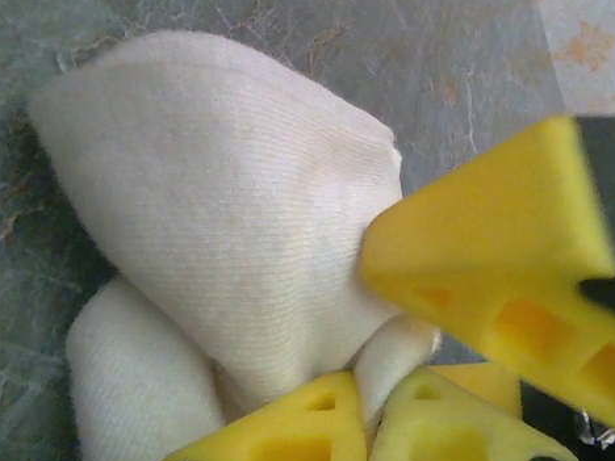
[request] Would lining up on the white sock seen at <220, 246> mean heading right? Return JSON.
[reply] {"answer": false}
[request] What's the distance to the white sock seen at <220, 246> from the camera position in mm? No need to be exact. Return JSON.
[reply] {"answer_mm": 80}
